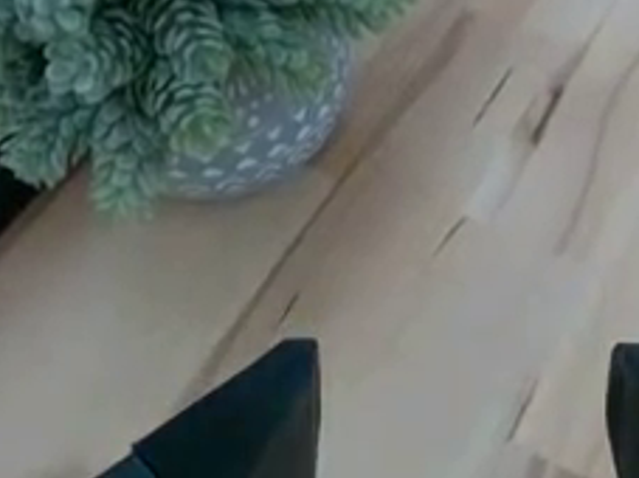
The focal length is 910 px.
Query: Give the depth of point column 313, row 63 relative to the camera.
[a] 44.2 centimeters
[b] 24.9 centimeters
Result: b
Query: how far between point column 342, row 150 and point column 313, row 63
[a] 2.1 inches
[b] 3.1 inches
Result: b
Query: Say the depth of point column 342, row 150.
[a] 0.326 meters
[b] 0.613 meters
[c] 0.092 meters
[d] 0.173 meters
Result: a
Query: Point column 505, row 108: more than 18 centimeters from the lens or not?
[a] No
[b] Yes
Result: b
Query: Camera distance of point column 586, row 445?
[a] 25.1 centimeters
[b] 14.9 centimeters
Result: a
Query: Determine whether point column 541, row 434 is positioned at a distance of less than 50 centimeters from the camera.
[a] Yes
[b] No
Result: a
